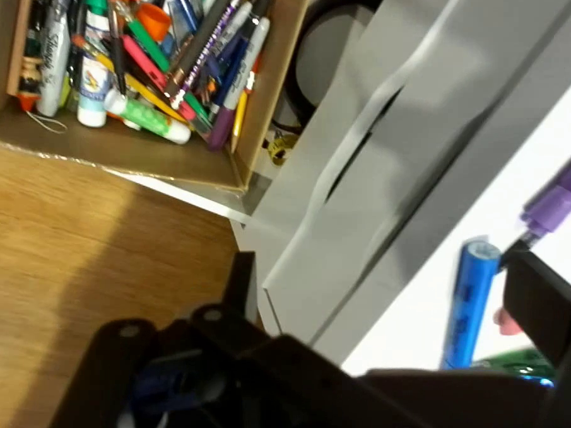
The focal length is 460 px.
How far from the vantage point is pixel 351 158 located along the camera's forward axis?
16.32 inches

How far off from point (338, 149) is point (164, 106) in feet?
0.52

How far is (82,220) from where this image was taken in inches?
38.59

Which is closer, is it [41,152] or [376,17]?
[41,152]

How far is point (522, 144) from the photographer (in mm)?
240

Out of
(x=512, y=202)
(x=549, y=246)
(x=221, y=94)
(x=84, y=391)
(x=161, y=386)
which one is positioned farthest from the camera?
(x=221, y=94)

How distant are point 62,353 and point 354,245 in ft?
3.41

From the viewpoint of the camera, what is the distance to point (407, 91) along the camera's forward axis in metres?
0.36

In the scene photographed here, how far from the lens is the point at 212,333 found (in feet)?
0.35

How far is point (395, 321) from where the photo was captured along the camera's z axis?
28.0cm

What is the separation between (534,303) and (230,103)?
34.0 centimetres

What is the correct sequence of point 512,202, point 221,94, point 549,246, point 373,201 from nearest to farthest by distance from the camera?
point 512,202
point 549,246
point 373,201
point 221,94

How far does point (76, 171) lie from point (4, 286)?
31.8cm

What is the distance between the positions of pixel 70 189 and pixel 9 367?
1.644 feet

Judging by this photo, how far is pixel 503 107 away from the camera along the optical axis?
0.861 ft

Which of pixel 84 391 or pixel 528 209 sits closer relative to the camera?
pixel 84 391

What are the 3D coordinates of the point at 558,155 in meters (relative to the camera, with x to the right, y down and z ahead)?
(0.147, -0.032, 0.247)

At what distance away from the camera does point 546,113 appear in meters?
0.23

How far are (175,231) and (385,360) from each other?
81.6 cm

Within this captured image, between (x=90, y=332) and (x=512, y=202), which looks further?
(x=90, y=332)

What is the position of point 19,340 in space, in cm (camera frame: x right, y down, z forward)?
(-61.6, 29.4, 108.3)

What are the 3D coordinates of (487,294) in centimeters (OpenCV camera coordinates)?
(11.6, 4.7, 26.4)

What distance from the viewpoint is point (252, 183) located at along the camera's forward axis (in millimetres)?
578
